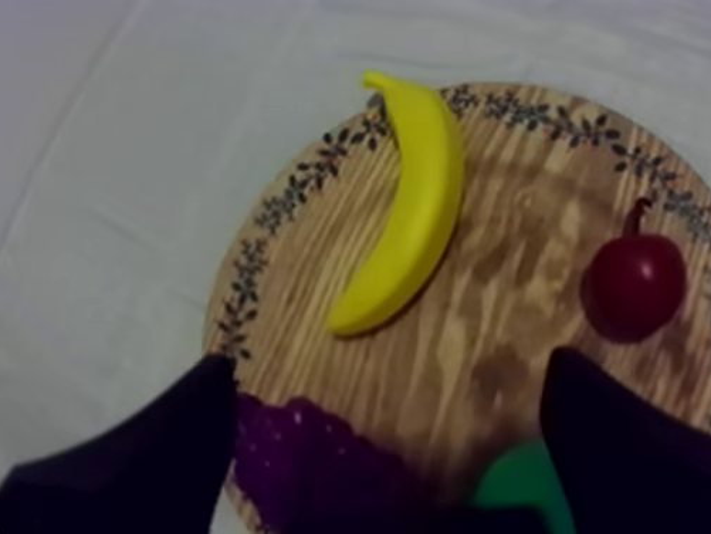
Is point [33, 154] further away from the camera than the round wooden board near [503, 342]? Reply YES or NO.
YES
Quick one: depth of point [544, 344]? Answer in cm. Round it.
Somewhere near 28 cm.
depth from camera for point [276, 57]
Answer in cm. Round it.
Estimated at 41 cm.
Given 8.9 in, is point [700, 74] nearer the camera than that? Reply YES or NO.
NO
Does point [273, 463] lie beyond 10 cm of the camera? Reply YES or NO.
YES
